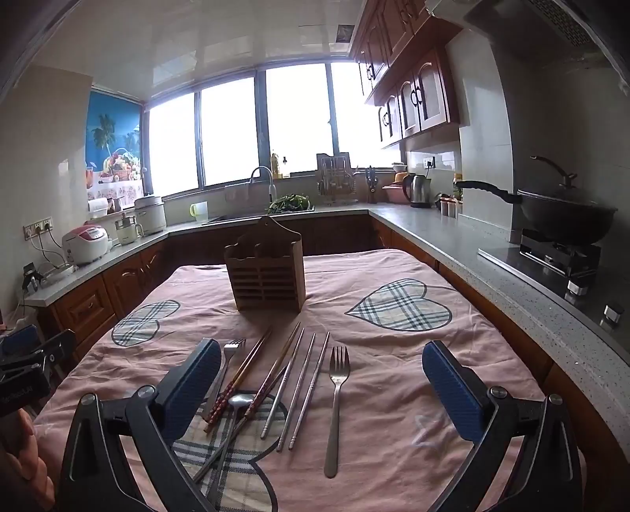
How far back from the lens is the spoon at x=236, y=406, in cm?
about 25.1 cm
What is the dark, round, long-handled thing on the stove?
A wok with a lid
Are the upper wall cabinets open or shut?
Shut
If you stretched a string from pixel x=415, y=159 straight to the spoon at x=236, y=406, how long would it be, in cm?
about 217.4 cm
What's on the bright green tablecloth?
The cloth is pink, with utensils and a wooden holder on it
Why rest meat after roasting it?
So it keeps its juices
